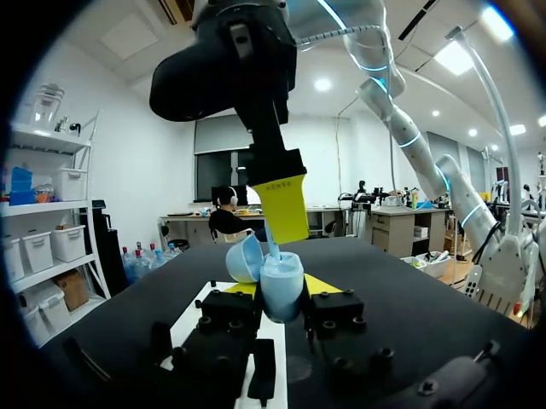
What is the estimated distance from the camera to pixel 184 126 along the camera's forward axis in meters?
2.853

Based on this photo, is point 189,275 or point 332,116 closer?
point 189,275

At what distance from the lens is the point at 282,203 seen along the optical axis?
0.087 meters

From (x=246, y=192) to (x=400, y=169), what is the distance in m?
2.822

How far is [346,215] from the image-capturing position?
2251 millimetres

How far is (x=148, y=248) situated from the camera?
1944 mm

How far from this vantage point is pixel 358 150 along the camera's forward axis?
2778 mm

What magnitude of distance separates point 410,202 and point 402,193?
0.734 ft

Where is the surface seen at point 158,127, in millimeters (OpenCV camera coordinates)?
(-1913, -1256, 2105)

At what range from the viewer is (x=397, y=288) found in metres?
0.264

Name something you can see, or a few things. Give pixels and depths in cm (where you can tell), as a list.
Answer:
- open case [278,274]
- earbud [272,244]: 10.6 cm

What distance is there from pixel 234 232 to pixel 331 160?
207.4 centimetres

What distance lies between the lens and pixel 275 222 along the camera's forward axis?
0.093 m

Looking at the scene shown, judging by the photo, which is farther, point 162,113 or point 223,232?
point 223,232

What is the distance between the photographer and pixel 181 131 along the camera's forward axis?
2812mm

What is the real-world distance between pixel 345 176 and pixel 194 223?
2.650m

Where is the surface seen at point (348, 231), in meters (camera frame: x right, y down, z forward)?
(0.883, 0.307, 2.238)

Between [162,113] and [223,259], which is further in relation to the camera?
[223,259]
